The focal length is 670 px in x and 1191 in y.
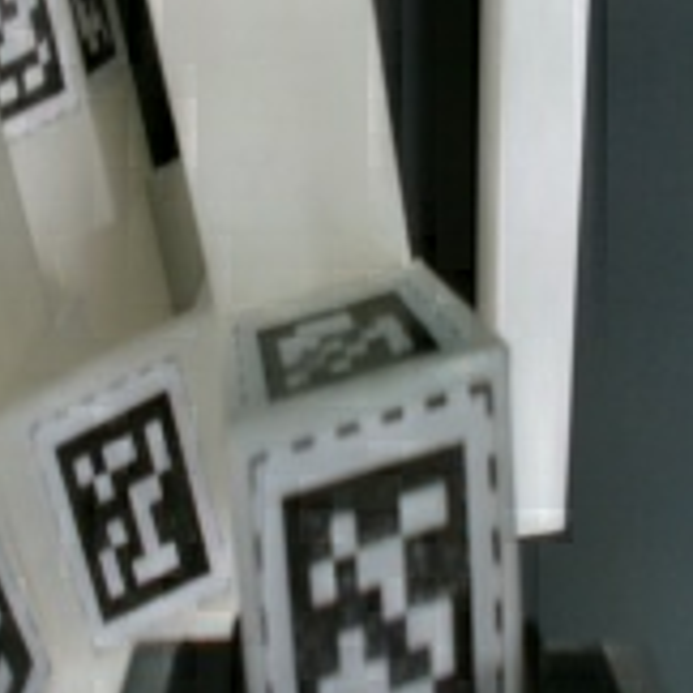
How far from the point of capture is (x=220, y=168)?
0.320ft

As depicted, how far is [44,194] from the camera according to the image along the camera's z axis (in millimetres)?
167

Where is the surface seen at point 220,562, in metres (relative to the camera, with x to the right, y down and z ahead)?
(-0.021, 0.020, 0.111)

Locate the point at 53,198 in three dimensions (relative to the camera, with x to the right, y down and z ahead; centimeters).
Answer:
(-7.3, -2.1, 16.7)

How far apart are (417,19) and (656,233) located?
81mm

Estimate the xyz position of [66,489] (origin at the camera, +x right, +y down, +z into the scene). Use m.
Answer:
(-0.045, 0.013, 0.108)

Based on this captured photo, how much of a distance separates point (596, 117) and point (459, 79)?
0.132 ft

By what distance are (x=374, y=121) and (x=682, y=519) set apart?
17.1 centimetres

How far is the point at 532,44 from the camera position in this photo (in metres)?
0.162

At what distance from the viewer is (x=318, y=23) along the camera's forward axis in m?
0.093

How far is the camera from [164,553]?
0.363 ft

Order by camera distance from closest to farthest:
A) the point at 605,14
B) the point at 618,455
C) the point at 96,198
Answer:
the point at 96,198
the point at 605,14
the point at 618,455

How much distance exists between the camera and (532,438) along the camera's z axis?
0.597 feet

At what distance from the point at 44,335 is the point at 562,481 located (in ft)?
0.429

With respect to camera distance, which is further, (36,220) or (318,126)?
(36,220)

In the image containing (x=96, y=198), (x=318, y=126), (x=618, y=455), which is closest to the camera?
(x=318, y=126)

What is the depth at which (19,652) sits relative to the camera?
0.107 metres

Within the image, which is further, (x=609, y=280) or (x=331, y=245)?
(x=609, y=280)

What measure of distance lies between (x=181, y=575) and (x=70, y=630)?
0.020m

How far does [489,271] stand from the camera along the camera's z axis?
0.180 metres

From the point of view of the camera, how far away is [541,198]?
0.555ft

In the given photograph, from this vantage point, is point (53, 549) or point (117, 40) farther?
point (117, 40)
